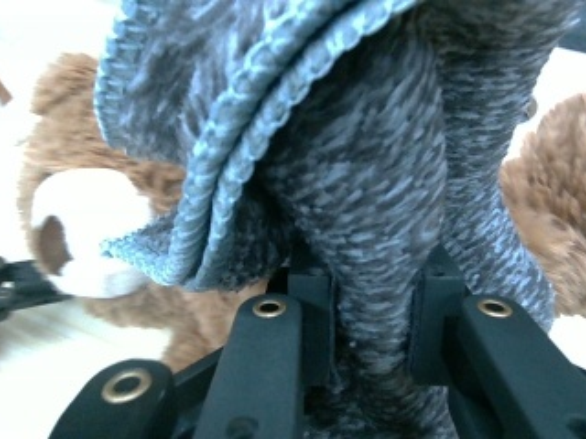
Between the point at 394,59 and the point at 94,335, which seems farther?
the point at 94,335

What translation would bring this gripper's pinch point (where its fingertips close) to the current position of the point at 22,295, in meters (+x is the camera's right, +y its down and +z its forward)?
(-0.166, 0.036, 0.119)

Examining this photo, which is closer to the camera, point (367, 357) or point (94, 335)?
point (367, 357)

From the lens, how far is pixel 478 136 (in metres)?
0.079

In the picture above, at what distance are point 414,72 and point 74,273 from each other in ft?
0.624

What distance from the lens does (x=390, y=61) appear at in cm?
6.1

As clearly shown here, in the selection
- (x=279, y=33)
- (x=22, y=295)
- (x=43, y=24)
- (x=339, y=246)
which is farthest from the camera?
(x=43, y=24)

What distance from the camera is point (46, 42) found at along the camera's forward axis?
41.1cm

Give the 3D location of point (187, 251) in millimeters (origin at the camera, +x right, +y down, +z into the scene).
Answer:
(-20, 6, 80)

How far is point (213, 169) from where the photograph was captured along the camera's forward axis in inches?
2.59

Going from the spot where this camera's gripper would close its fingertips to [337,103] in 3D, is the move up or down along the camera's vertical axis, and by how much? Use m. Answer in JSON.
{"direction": "up", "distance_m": 0.025}

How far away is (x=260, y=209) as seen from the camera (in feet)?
0.286

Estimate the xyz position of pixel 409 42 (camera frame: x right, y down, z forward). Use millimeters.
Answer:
(18, -28, 61)

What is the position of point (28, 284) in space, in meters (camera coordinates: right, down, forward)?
(-0.146, 0.036, 0.232)

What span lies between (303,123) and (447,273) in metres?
0.039

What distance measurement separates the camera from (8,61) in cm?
40.1

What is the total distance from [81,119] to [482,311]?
0.194 m

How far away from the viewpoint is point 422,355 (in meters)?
0.078

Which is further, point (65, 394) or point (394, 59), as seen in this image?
point (65, 394)

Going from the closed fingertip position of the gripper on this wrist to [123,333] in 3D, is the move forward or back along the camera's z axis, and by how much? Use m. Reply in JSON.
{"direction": "forward", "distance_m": 0.140}

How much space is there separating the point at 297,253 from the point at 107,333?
0.212m

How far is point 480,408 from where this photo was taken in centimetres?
6.3

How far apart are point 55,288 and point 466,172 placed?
0.779ft

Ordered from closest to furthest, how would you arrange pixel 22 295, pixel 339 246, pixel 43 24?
1. pixel 339 246
2. pixel 22 295
3. pixel 43 24

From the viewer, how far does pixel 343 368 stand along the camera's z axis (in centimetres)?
8.9

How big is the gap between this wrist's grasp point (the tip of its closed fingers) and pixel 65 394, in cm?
21.7

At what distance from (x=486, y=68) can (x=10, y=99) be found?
0.422 m
